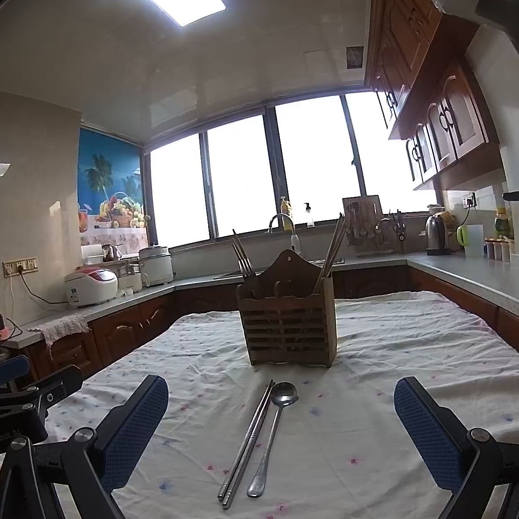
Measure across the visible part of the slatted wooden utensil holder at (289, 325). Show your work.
Real span ≈ 19.0 cm
Opposite edges: (282, 252), (289, 362)
Span in the image = √((289 - 282)² + (362 - 252)²) = 110 px
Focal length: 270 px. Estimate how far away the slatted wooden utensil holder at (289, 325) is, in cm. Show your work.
Distance = focal length · real span / span in the image = 270 · 19.0 / 110 = 46.6 cm
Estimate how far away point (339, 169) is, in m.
2.022
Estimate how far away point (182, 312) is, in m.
1.715
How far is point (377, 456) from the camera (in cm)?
20.7
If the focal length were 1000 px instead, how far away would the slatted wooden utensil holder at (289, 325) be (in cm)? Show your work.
Distance = focal length · real span / span in the image = 1000 · 19.0 / 110 = 172.7 cm
